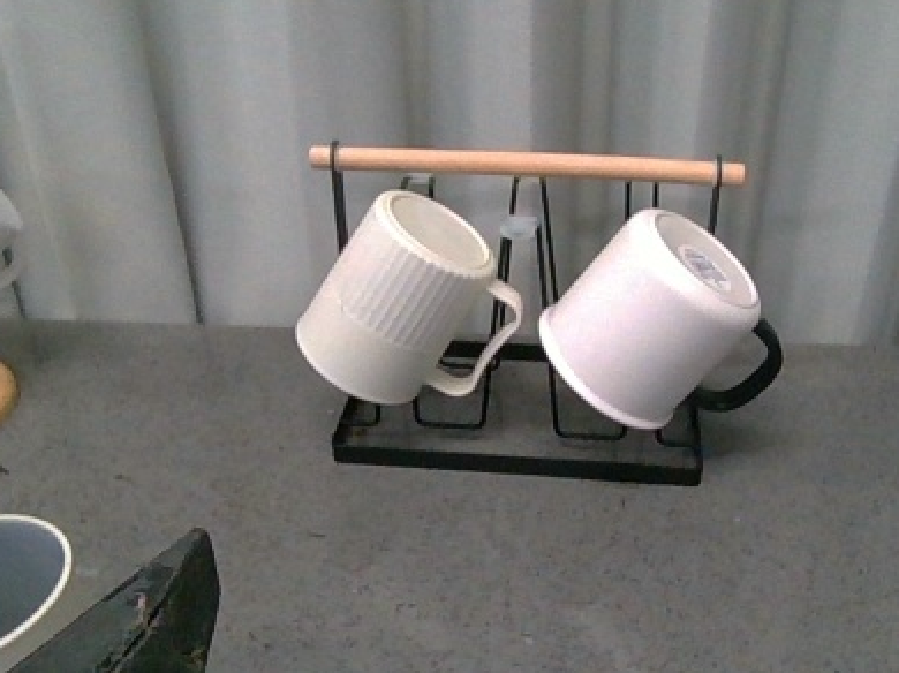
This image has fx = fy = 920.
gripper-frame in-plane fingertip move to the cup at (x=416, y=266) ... Left by 2.1 inches / down by 5.2 inches.
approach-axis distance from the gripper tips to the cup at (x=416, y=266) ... 14.1 inches.
